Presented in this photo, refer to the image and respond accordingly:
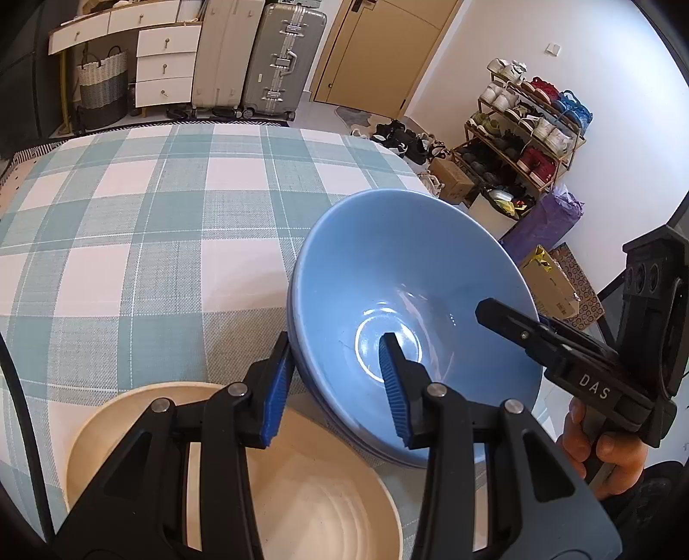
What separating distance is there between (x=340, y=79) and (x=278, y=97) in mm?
1053

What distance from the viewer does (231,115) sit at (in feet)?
4.869

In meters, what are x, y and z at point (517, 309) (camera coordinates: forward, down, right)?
(0.166, 0.032, 0.139)

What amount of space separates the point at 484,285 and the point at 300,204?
0.257 meters

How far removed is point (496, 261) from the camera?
179mm

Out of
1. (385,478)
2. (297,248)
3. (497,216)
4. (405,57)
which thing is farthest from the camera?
(405,57)

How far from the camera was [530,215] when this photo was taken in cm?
132.7

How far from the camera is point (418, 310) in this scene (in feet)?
0.672

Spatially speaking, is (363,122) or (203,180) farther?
(363,122)

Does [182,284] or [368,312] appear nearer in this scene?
[368,312]

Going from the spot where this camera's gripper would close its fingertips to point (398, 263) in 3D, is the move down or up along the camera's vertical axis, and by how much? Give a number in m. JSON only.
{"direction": "up", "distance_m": 0.038}

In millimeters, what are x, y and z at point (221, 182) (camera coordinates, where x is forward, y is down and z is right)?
(332, -118, -160)

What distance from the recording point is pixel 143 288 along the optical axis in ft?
0.684

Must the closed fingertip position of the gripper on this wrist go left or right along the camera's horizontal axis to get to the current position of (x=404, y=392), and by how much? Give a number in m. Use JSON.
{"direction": "right", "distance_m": 0.022}

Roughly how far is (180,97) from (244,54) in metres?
0.506

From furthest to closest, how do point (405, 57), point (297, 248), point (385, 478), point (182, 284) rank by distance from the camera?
1. point (405, 57)
2. point (297, 248)
3. point (182, 284)
4. point (385, 478)

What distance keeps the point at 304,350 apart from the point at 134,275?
225mm

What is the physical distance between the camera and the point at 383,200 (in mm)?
171

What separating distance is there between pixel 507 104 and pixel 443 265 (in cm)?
207.4

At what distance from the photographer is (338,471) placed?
0.472 ft

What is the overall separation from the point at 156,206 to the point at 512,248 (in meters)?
1.848

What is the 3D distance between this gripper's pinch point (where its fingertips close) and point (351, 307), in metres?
0.053

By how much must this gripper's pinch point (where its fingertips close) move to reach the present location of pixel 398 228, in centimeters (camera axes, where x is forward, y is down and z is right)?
(5.7, -6.3, 4.5)

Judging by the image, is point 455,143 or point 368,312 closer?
point 368,312

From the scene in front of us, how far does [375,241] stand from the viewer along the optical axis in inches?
7.27

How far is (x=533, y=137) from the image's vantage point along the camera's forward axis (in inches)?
48.32

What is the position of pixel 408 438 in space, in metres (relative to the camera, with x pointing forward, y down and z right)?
(0.062, 0.049, 0.020)
